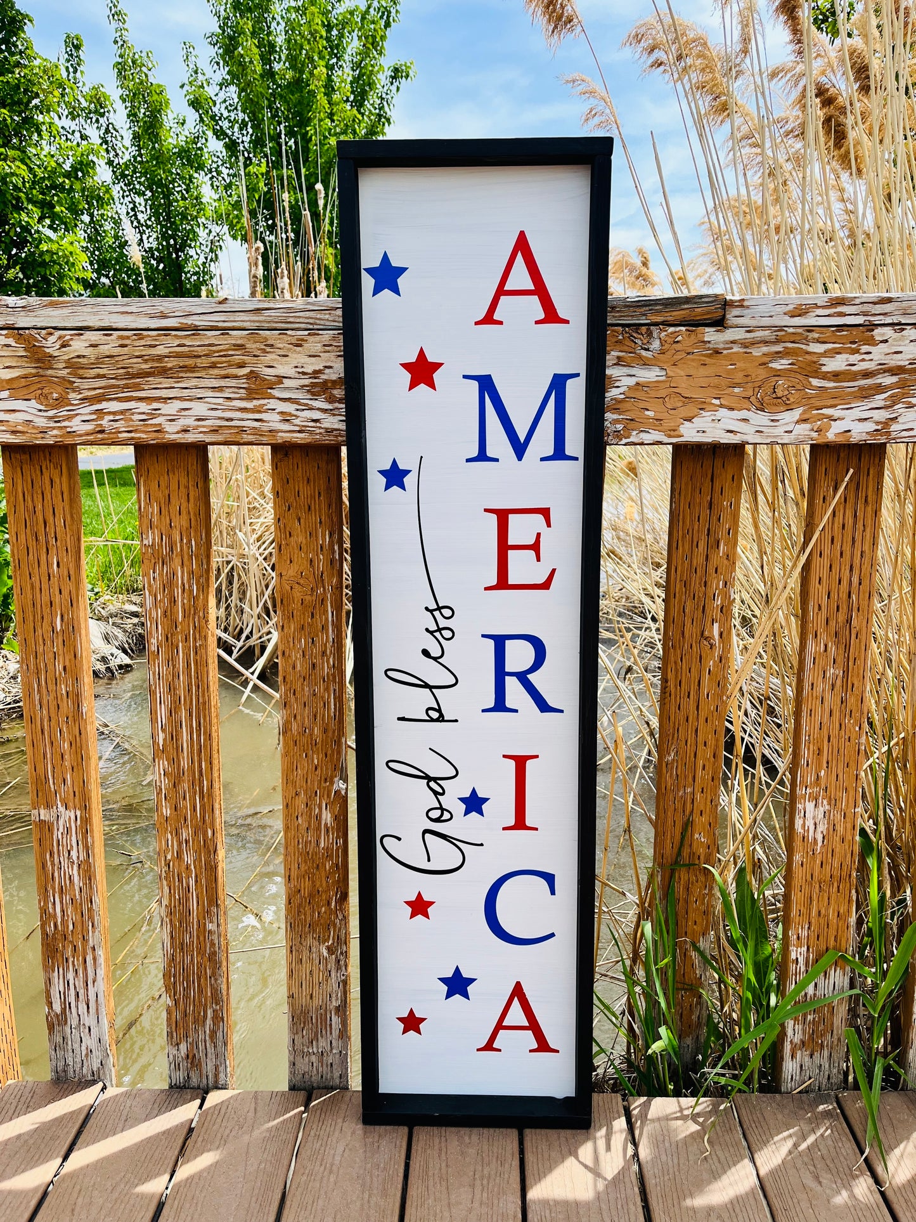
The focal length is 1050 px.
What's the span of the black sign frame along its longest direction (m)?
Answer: 1.20
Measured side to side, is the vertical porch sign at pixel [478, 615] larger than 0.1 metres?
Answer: yes
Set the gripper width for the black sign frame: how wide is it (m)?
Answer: 0.29
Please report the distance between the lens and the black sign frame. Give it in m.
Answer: 1.31
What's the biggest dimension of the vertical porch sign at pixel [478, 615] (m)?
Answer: 1.22
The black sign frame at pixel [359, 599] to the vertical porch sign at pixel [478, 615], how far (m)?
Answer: 0.15
